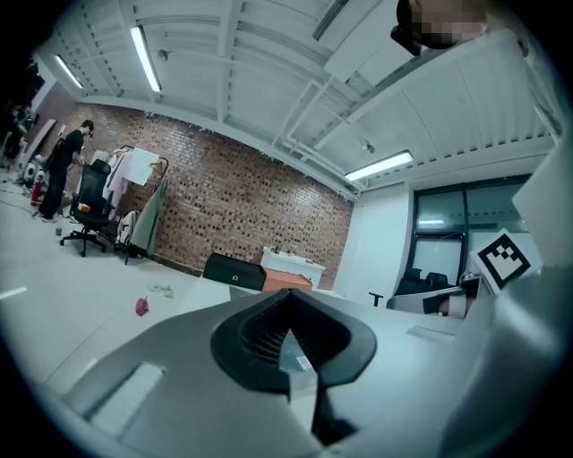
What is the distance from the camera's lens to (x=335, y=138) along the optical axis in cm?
191.8

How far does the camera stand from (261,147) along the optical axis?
2.22 m

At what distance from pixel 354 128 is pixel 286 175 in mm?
1377

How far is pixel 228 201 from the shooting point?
6.700 ft

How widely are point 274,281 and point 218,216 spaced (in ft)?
6.03

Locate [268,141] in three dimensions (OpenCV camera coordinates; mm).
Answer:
(-387, -1628, 2345)

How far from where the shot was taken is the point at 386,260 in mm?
1958

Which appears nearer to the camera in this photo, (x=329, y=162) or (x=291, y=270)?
(x=291, y=270)

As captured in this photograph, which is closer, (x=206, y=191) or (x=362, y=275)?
(x=206, y=191)

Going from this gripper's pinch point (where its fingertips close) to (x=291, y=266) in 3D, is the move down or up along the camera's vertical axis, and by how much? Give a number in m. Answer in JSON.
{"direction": "down", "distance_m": 0.545}

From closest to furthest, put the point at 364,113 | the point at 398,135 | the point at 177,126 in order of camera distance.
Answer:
the point at 364,113 < the point at 398,135 < the point at 177,126

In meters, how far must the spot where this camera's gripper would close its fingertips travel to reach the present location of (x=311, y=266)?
2.06

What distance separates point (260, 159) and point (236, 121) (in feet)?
3.10

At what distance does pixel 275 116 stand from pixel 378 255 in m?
2.96

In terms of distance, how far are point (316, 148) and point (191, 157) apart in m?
2.10

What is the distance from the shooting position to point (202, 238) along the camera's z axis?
6.194 feet

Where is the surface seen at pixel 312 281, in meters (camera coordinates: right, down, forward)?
(0.387, 0.905, 2.091)

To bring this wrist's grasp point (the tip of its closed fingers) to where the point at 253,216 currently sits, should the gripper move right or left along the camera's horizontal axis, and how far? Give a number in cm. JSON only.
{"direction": "left", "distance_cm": 57.7}

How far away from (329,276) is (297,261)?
125.0 centimetres

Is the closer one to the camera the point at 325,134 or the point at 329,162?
the point at 325,134

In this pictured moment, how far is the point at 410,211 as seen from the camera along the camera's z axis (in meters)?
1.89

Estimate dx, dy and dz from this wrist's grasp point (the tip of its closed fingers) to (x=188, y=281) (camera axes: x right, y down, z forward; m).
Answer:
(-1.414, 0.730, 1.465)

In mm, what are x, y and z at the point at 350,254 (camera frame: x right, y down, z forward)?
(1340, 615, 2724)

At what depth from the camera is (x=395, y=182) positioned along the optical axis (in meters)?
2.10

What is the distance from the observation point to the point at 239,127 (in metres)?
2.13

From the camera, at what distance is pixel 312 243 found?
2626 millimetres

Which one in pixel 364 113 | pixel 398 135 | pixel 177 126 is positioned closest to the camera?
pixel 364 113
